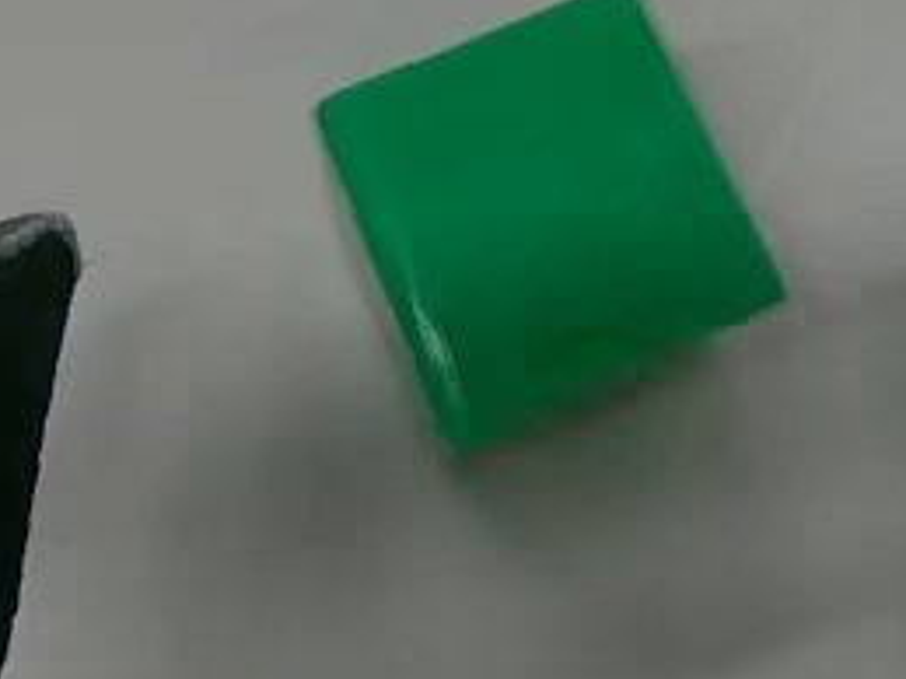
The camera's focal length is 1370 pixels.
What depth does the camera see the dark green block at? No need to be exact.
11 centimetres.
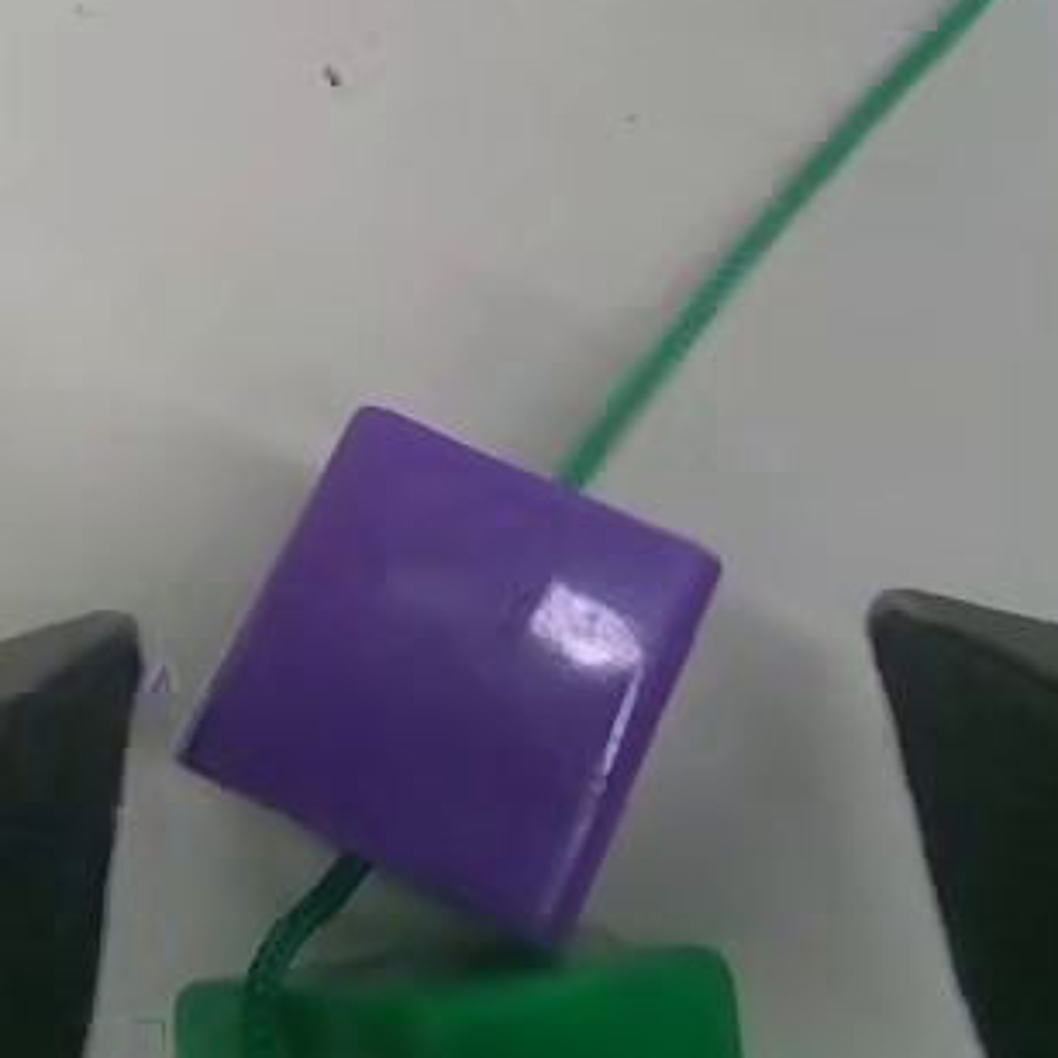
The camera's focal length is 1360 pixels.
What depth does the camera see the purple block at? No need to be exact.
10 centimetres.
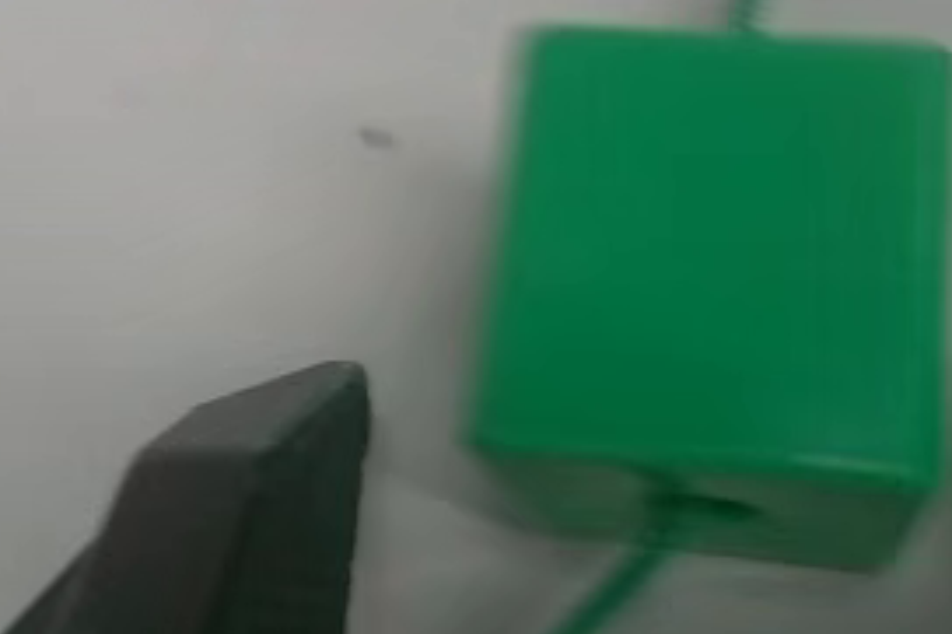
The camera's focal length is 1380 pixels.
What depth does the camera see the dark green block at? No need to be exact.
8 centimetres.
